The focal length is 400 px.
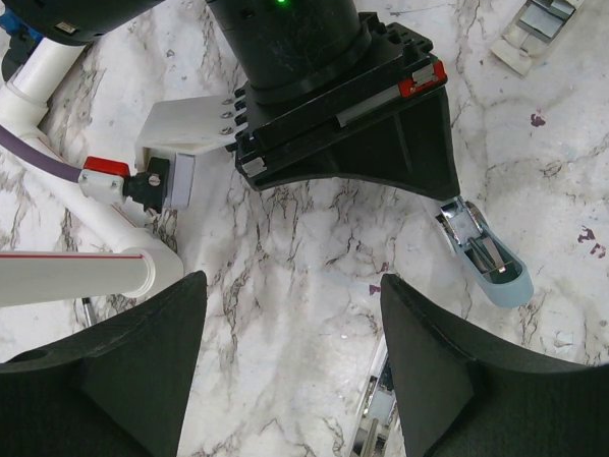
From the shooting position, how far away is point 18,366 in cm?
6.4

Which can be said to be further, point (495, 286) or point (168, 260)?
point (168, 260)

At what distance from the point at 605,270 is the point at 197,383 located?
0.947ft

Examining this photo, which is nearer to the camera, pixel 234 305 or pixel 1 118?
pixel 234 305

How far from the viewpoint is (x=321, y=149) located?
0.602 ft

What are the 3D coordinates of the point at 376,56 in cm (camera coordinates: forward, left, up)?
(16.6, -3.0, 7.2)

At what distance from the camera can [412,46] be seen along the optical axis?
163mm

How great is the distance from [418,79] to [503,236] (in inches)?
5.54

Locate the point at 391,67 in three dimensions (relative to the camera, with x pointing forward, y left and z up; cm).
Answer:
(16.0, -3.5, 6.4)

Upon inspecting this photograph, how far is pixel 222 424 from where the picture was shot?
0.294 m

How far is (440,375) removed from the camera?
82 mm

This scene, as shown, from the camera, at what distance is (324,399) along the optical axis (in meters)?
0.277

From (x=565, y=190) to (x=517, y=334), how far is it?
0.315 feet

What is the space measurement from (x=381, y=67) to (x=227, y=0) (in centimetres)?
6.4

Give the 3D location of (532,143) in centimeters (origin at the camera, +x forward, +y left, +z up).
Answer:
(25.5, -14.7, 5.5)

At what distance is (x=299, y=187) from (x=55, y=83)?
229 mm

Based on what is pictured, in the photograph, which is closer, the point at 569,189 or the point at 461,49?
the point at 569,189

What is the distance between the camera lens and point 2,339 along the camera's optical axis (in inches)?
13.64

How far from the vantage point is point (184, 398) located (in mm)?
123

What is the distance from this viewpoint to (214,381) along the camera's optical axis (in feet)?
0.976

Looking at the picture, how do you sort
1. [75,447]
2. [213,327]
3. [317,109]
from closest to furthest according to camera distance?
[75,447] < [317,109] < [213,327]

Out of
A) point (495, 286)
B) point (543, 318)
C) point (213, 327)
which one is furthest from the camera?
point (213, 327)

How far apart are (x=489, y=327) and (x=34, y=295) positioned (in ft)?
0.843
